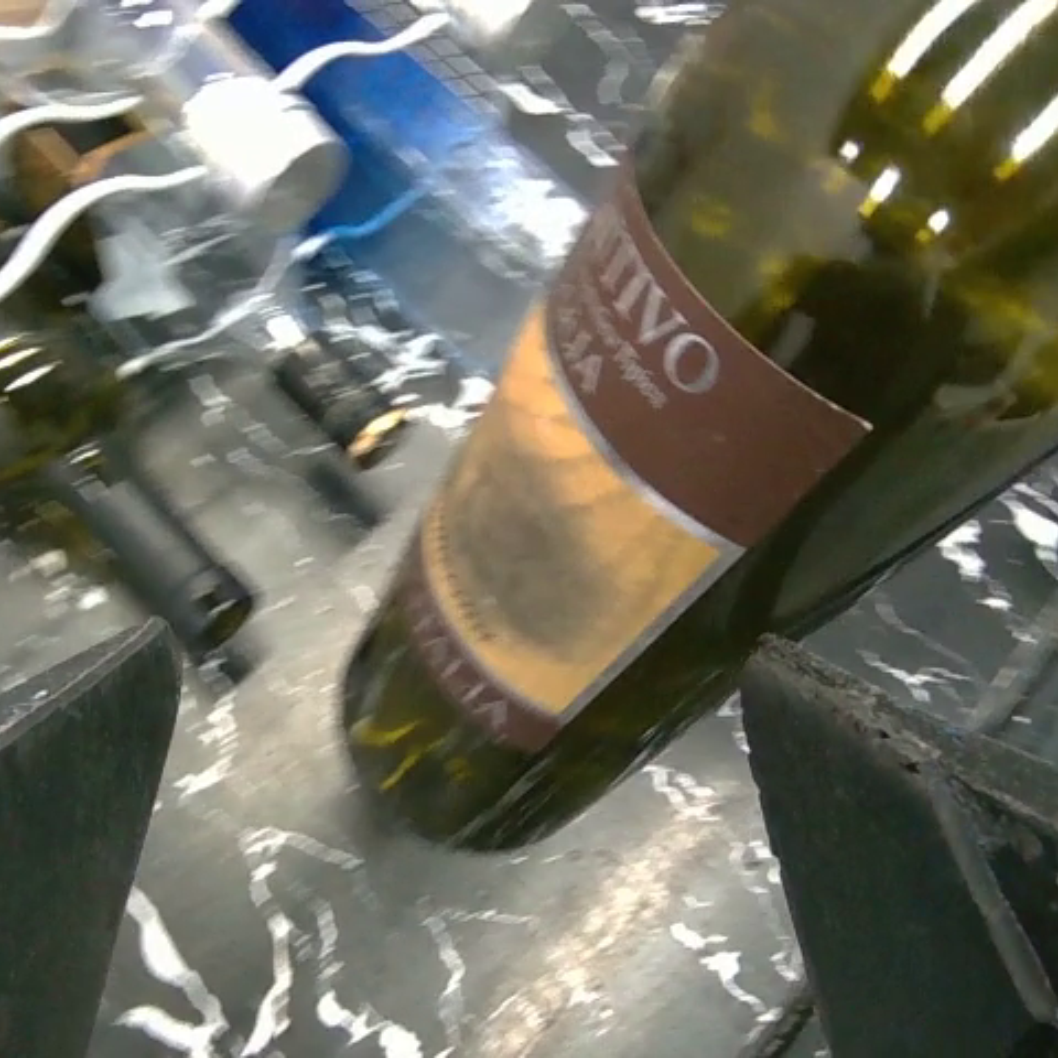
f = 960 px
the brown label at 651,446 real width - 46 millimetres
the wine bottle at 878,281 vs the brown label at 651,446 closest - the wine bottle
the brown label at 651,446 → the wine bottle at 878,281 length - 35 millimetres
